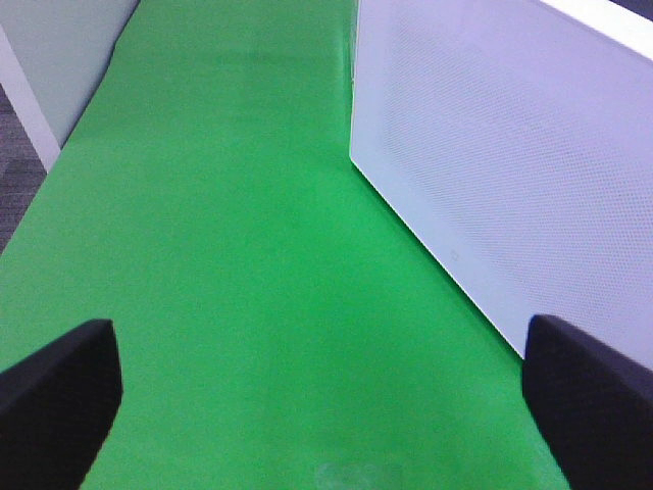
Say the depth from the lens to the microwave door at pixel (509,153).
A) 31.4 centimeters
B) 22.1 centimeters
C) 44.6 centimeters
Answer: A)
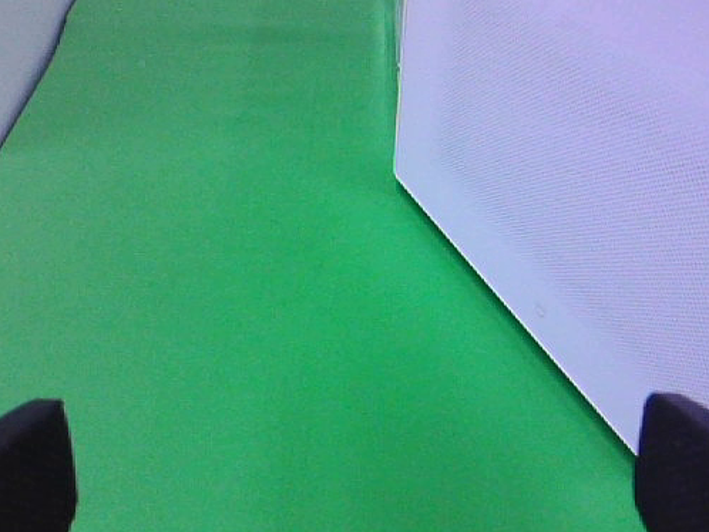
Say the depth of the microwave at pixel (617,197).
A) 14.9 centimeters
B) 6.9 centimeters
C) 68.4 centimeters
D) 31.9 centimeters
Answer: D)
